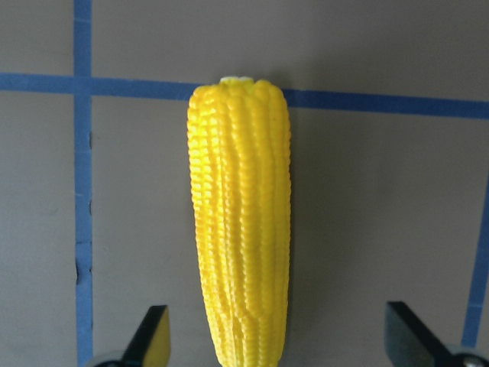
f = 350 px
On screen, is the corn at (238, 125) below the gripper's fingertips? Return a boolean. false
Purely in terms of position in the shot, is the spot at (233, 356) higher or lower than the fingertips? lower
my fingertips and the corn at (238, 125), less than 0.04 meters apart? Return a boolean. false
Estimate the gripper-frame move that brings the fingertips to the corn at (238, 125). left 0.016 meters; up 0.084 meters; forward 0.008 meters
